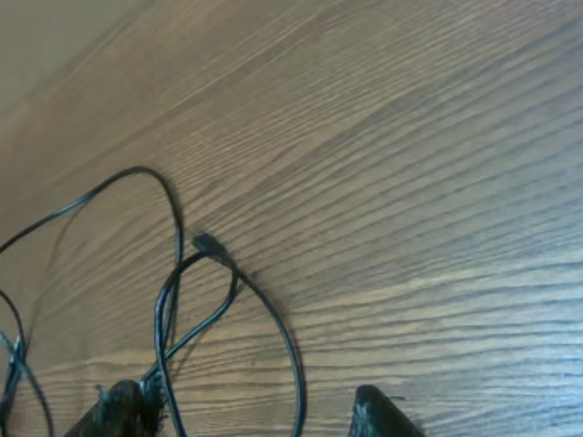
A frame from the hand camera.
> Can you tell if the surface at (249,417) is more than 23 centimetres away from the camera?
Yes.
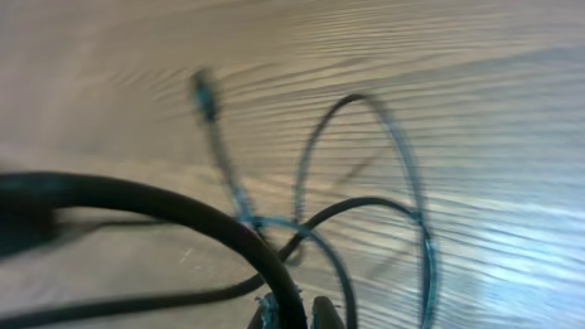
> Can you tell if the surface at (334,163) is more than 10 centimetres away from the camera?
Yes.
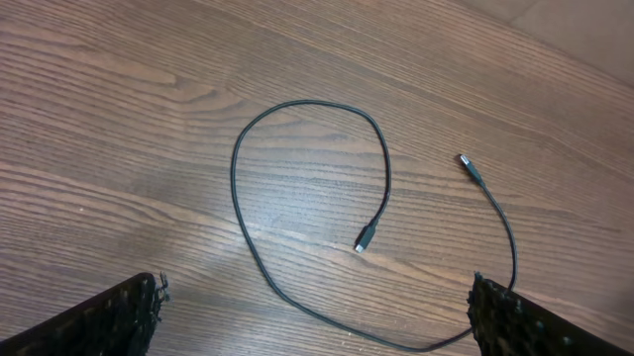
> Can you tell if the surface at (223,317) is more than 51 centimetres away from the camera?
No.
